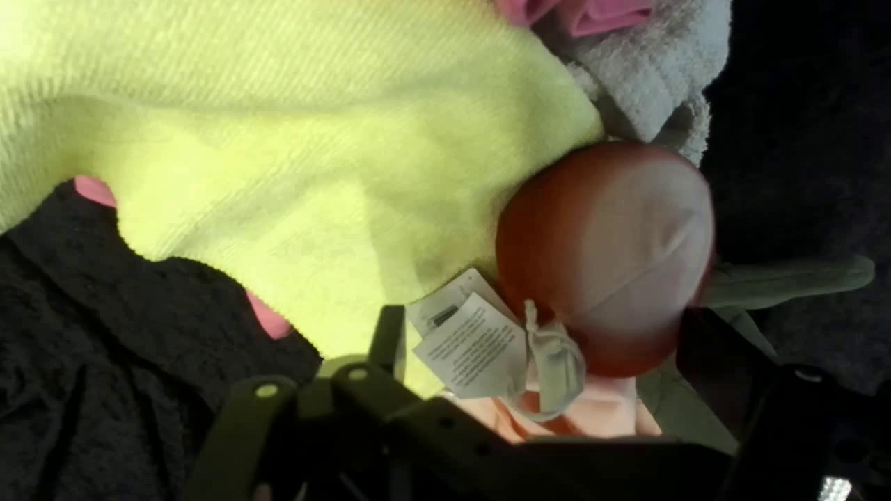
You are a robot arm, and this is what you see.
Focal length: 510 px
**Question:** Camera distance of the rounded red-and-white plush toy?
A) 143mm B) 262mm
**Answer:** A) 143mm

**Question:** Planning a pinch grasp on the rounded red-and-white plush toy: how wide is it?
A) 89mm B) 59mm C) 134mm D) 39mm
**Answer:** B) 59mm

